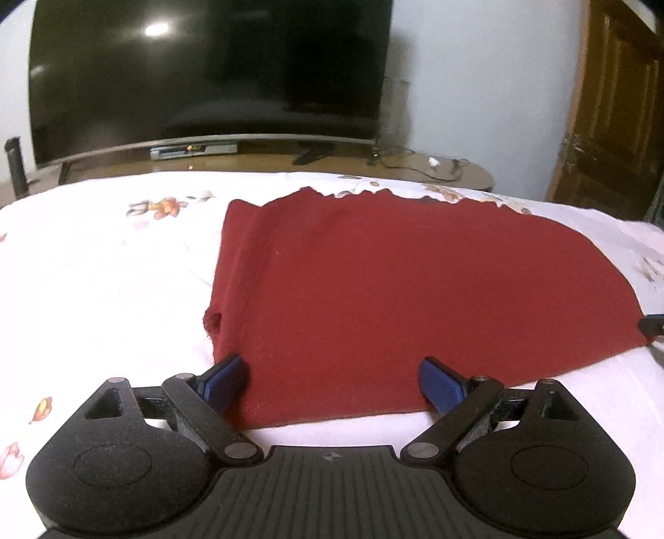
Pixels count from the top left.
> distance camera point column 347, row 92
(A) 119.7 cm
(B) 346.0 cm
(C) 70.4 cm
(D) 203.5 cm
(C)
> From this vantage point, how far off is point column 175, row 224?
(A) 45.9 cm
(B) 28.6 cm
(B)
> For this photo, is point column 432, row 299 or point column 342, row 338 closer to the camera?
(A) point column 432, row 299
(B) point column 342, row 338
(B)
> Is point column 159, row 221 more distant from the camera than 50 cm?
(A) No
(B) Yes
(A)
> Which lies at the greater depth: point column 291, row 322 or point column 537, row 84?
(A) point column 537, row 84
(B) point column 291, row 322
(A)
